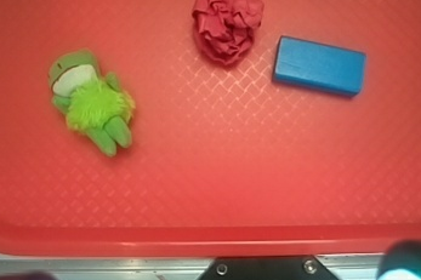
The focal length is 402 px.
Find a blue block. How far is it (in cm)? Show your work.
Position in the image: (319, 64)
Opposite edges: (275, 57), (364, 76)
Span in the image = √((364 − 275)² + (76 − 57)²) = 91 px
Real span ≈ 6.6 cm
Depth = focal length × real span / span in the image = 402 × 6.6 / 91 = 29.2 cm
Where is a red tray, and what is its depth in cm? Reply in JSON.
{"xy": [228, 200], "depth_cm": 29.3}
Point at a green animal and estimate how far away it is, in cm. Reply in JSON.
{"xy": [90, 98], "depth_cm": 25.4}
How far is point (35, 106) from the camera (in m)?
0.292
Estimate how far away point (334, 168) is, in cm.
29.6
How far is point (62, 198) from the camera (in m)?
0.290
